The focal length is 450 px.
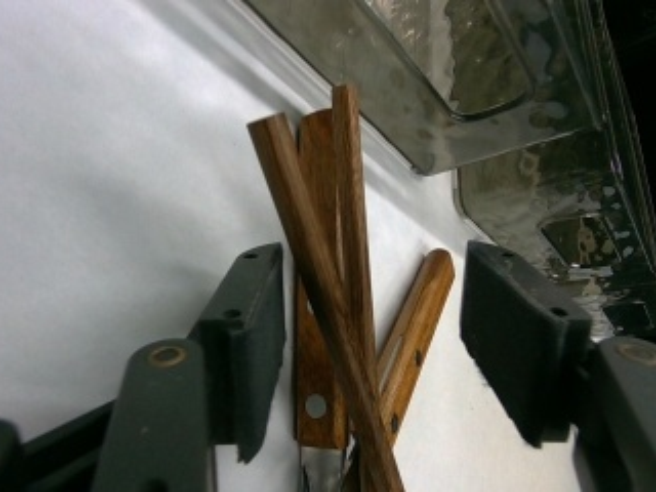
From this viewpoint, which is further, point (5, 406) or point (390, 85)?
point (390, 85)

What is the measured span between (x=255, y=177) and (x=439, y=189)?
126mm

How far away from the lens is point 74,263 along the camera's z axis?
0.086 metres

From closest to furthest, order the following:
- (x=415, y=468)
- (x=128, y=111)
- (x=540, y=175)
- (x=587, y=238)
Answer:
(x=128, y=111) < (x=415, y=468) < (x=540, y=175) < (x=587, y=238)

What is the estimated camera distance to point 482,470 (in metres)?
0.207

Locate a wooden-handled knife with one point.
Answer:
(316, 339)

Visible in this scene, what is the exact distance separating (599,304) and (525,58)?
0.289 m

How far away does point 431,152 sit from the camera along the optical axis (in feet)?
0.619

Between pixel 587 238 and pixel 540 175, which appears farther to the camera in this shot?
pixel 587 238

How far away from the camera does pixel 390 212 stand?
18.2cm

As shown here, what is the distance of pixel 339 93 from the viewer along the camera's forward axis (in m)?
0.102

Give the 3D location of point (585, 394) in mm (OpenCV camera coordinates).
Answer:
(40, 23, 68)

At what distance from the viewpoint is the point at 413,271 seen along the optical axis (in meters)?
0.188

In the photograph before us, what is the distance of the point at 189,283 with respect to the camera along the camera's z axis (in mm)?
104

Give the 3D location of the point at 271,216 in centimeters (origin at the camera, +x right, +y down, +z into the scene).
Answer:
(-1.6, -0.8, 12.7)

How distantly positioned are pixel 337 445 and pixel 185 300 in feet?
0.175

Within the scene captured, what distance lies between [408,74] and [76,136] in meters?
0.104

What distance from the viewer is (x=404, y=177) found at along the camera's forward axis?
198 mm
